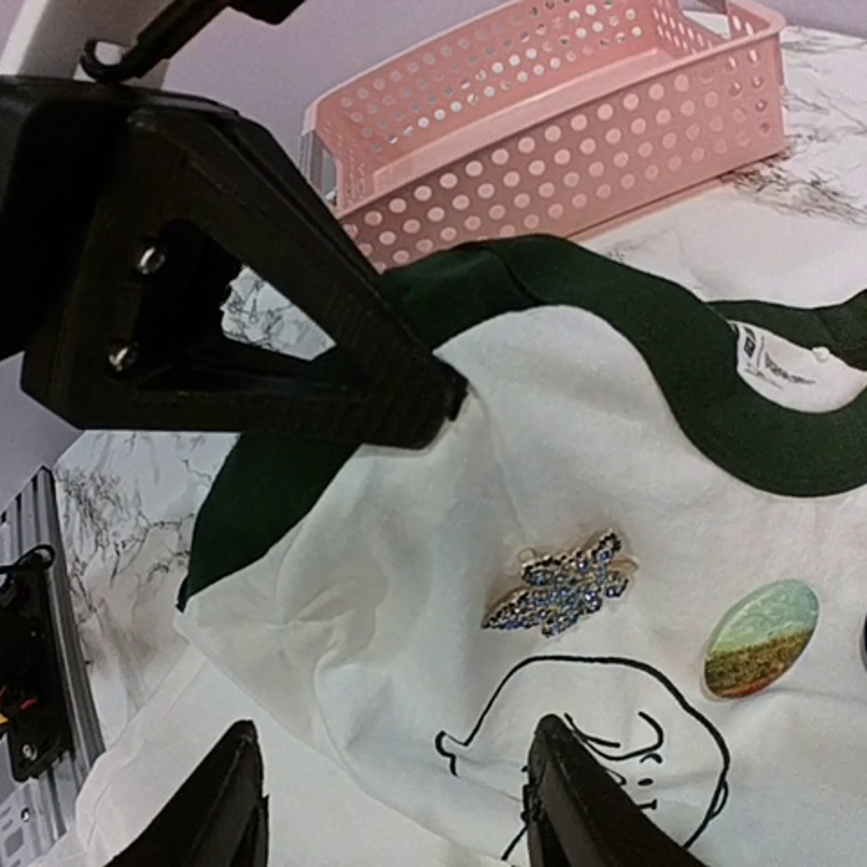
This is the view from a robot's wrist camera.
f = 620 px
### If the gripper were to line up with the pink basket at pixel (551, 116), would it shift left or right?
right

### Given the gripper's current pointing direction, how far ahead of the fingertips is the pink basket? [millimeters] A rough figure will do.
approx. 245 mm

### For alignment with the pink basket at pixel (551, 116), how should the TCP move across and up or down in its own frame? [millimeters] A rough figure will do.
81 mm right, then 115 mm up

